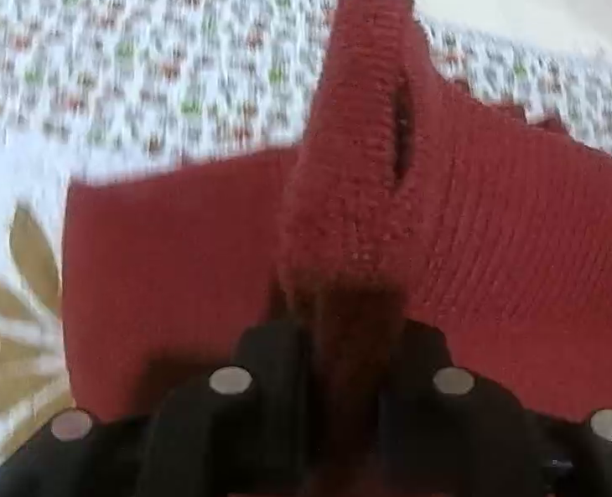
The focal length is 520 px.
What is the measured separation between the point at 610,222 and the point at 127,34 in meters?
0.287

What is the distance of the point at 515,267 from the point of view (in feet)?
0.468

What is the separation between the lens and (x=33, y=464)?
64 mm

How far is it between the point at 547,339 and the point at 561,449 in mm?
85

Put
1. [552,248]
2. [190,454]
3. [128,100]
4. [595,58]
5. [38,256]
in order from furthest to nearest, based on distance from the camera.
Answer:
[595,58]
[128,100]
[38,256]
[552,248]
[190,454]

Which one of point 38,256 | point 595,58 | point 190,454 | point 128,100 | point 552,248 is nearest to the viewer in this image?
point 190,454

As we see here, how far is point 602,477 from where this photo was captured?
0.189 ft

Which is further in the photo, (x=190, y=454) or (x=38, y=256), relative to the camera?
(x=38, y=256)

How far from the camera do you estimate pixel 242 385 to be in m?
0.078

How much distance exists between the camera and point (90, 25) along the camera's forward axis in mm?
285

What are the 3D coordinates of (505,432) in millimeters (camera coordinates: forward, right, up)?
(67, 28, -27)

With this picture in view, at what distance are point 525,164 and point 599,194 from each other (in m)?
0.032

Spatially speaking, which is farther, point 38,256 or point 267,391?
point 38,256

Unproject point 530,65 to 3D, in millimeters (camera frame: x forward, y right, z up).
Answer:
(367, 181, 143)

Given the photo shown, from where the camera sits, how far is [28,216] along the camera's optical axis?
237 mm

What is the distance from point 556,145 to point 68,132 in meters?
0.241

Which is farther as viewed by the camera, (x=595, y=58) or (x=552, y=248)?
(x=595, y=58)

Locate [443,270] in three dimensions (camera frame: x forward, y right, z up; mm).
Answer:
(141, 38, -7)

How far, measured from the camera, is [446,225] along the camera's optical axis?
144 millimetres

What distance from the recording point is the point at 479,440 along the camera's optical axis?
6.6 cm

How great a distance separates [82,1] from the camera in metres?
0.286

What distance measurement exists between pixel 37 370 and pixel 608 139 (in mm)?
423

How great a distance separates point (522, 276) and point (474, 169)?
0.036 metres
